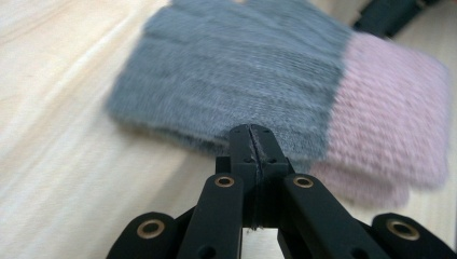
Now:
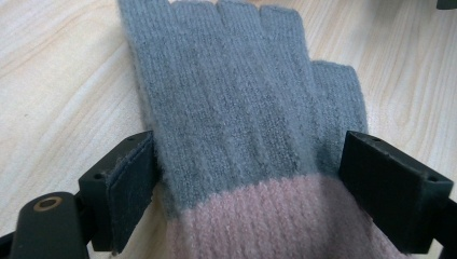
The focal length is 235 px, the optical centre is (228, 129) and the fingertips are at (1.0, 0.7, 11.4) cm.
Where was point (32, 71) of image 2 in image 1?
[38, 38]
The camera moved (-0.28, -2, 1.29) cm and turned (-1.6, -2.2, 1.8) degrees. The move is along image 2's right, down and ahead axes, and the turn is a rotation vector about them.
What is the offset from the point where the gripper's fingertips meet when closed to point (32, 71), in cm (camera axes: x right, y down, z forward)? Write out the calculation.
Same point in image 1: (38, 38)
Lens distortion: small
Without the rotation = (38, 38) rotated by (1.6, 2.2, -1.8) degrees = (48, 39)
Disparity in y = 39 − 71 = -32 px
Pixels from centre = 39 − 129 = -90 px
Depth = (focal length × move down − pixels from centre × move ahead) ÷ disparity = (235 × (-2) − (-90) × 1.29) ÷ (-32) = (-470 − (-116.1)) ÷ (-32) = -353.9 ÷ (-32) = 11.1 cm
Right of the camera ≈ -9.4 cm
Down from the camera ≈ -2.8 cm
From the fingertips = (right, down, depth) − fingertips = (-9.4, -2.8, 11.1) − (1.0, 0.7, 11.4) = (-10.4, -3.5, -0.3) cm
If I closed now, would that point be between the fingertips? no
